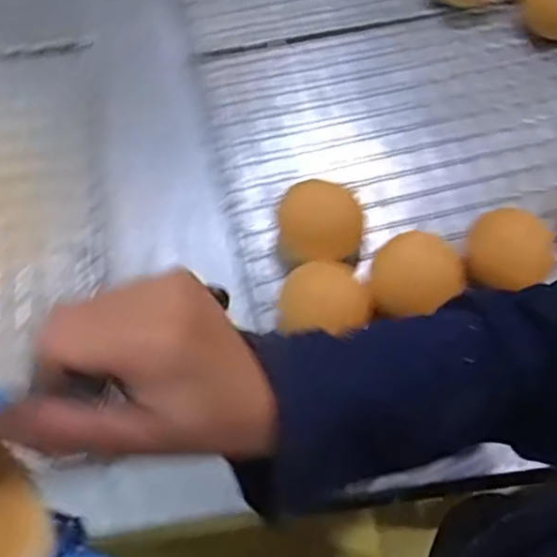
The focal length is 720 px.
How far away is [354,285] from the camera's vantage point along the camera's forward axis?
1.933 ft

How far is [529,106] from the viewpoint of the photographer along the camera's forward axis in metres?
0.706

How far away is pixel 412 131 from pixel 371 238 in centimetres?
13.1

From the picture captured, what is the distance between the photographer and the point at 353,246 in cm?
61.7

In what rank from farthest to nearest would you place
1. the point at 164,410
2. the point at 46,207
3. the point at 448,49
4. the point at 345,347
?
the point at 448,49 > the point at 46,207 > the point at 345,347 > the point at 164,410

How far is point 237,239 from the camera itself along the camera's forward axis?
653 millimetres

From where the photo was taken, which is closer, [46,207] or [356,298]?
[356,298]

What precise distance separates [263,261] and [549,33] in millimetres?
410

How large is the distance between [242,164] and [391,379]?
0.380 m

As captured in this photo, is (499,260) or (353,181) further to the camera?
(353,181)

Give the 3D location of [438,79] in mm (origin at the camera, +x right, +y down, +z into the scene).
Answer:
(165, -205, 722)

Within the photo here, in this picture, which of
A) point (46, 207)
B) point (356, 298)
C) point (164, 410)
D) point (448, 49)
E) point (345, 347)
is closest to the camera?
point (164, 410)

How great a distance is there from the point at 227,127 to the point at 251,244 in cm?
13.1

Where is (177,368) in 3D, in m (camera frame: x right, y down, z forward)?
(-0.036, 0.033, 0.267)

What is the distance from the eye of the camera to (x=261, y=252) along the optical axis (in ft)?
2.117

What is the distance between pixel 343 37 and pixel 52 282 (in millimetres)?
386

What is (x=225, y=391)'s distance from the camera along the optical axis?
0.284 metres

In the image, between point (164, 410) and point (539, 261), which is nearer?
point (164, 410)

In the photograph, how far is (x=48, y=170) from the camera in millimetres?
674

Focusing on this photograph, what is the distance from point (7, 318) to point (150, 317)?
40.1cm

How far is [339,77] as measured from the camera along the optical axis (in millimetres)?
731

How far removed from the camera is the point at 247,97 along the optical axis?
2.371 ft

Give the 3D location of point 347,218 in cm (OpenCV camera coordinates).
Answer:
(6.0, -5.2, 62.0)
